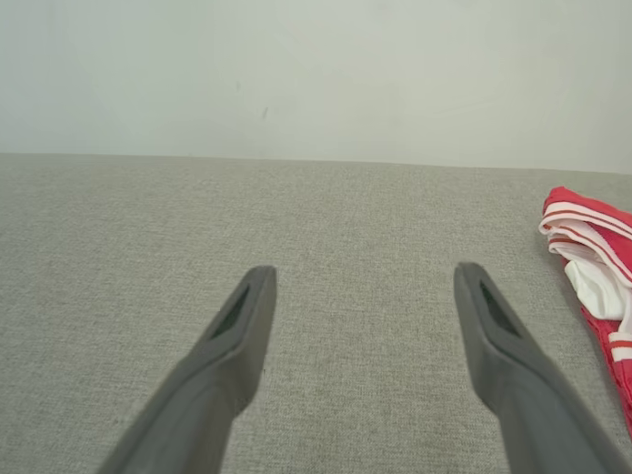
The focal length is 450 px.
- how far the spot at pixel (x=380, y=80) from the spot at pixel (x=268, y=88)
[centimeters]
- Estimated: 15.1 cm.
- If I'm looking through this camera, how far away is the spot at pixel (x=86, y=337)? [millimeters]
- Roughly 253 mm.
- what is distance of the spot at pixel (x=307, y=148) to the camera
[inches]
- The camera is 26.0 in from the spot at pixel (x=307, y=148).
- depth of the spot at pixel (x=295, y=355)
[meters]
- Its depth is about 0.233 m.
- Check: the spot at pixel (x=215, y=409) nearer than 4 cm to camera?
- no
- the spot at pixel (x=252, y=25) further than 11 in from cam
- yes
